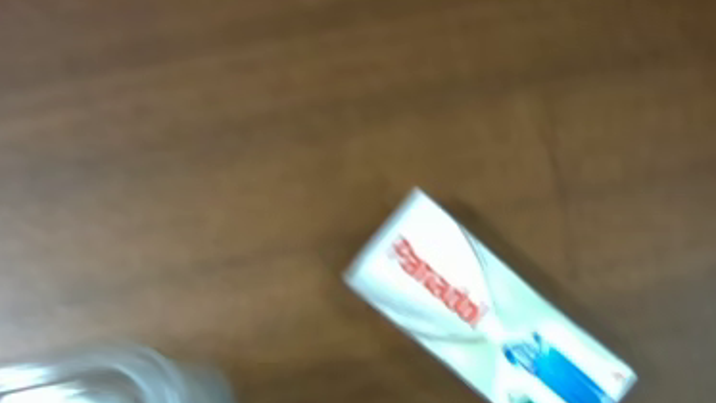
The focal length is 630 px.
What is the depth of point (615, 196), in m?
0.294
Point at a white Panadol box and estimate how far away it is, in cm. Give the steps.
Pixel: (427, 275)
Edges: (455, 369), (527, 284)
Span in pixels = √((527 - 455)² + (369 - 284)²) = 111 px
Real span ≈ 4.6 cm
Distance from the camera = focal length · real span / span in pixels = 630 · 4.6 / 111 = 26.1 cm
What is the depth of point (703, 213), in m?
0.296
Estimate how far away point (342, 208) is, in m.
0.286
